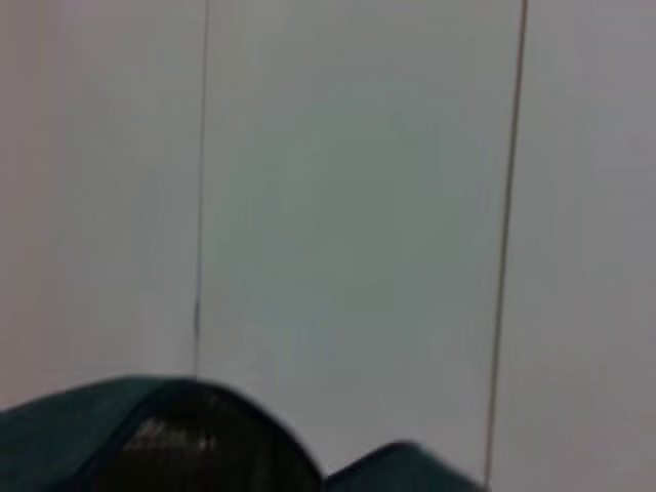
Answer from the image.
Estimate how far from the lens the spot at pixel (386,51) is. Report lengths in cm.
43.1

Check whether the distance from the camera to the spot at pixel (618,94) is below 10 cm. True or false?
false

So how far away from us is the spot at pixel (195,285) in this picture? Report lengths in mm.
579

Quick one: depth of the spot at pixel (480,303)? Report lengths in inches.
15.4

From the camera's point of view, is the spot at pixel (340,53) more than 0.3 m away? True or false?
true

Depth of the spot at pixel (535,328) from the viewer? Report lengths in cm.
36.9

